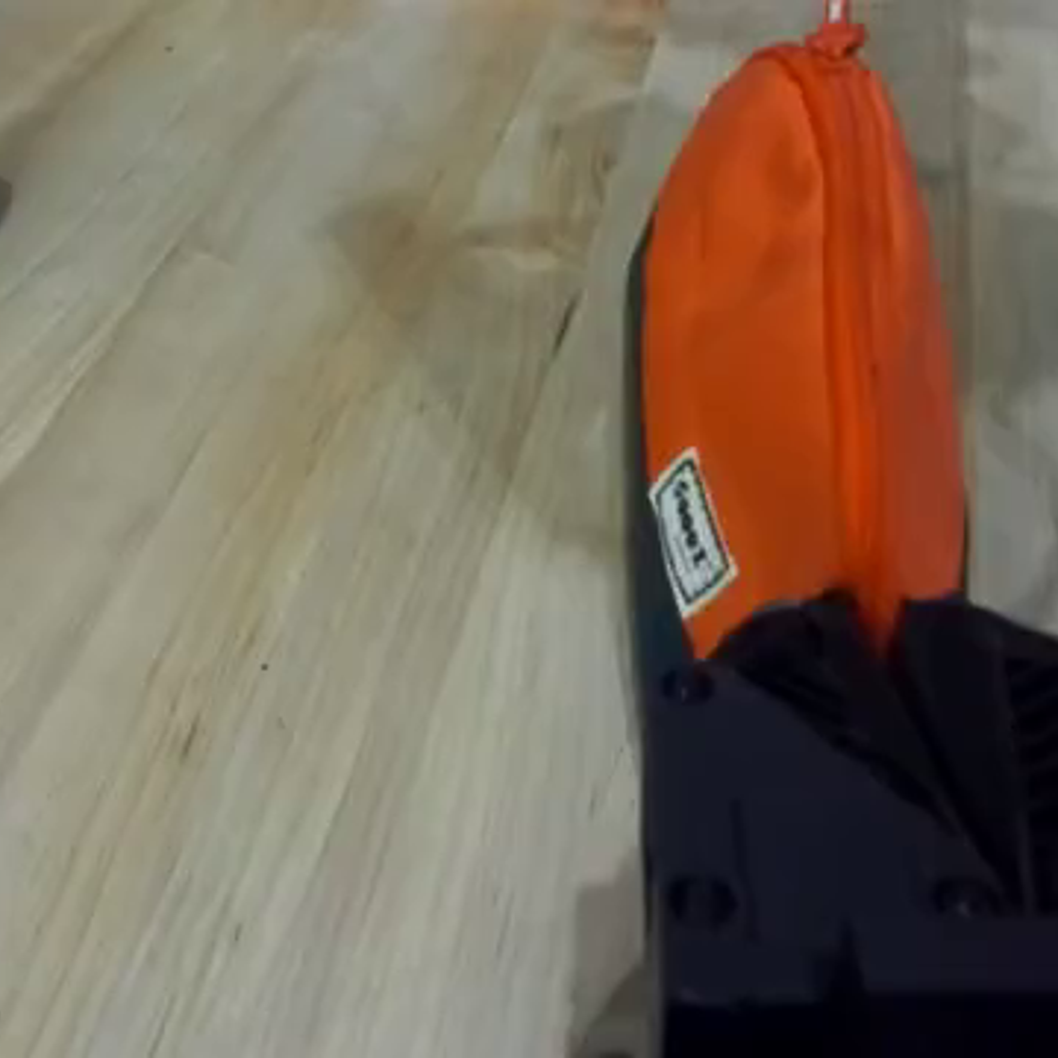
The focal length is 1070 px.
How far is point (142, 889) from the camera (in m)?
0.235
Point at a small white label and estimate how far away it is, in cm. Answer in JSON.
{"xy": [703, 568], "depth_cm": 24.0}
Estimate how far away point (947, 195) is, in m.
0.414
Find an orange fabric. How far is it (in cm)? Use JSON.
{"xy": [794, 327], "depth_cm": 23.8}
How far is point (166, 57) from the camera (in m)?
0.436
